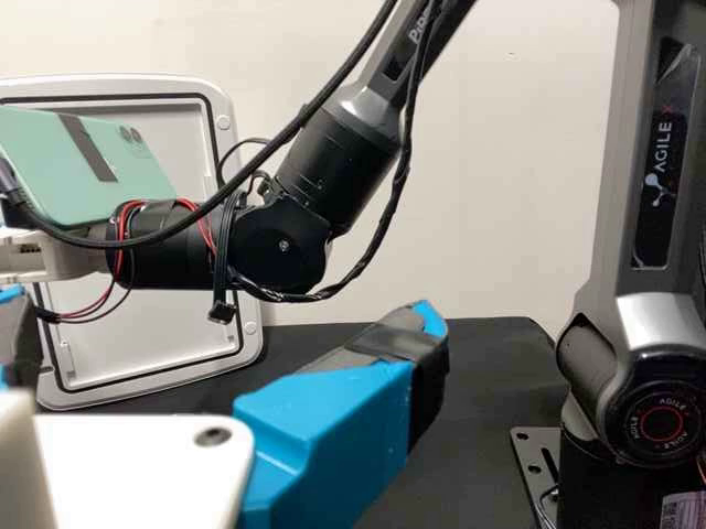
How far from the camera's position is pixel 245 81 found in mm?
651

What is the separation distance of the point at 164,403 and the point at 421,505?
326 mm

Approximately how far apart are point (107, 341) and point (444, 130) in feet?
1.626

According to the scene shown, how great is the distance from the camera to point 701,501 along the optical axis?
0.289 metres

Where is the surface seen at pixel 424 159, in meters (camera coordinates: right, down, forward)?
(0.101, -0.147, 0.677)

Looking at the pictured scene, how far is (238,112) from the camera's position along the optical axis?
66.0 cm

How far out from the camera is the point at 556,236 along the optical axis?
70.3cm

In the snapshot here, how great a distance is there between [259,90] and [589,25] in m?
0.426

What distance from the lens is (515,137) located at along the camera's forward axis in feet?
2.185

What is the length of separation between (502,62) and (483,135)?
3.58 inches

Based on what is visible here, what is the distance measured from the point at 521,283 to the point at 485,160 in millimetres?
189

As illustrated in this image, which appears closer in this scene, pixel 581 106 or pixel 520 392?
pixel 520 392

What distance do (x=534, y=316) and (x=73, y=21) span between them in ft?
2.419

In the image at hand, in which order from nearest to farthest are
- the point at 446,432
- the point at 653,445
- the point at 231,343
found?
1. the point at 653,445
2. the point at 446,432
3. the point at 231,343

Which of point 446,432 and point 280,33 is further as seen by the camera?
point 280,33

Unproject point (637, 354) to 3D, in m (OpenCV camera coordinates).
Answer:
(0.146, 0.045, 0.254)

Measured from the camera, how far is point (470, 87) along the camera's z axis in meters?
0.650

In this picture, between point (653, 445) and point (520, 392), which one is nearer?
point (653, 445)

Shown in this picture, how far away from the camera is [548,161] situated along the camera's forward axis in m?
0.674

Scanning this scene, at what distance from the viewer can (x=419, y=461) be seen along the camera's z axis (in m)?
0.440

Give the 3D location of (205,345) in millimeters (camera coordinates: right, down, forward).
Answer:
(-181, 100, 620)

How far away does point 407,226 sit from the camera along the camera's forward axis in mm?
703

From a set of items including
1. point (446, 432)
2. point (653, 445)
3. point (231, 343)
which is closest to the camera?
point (653, 445)
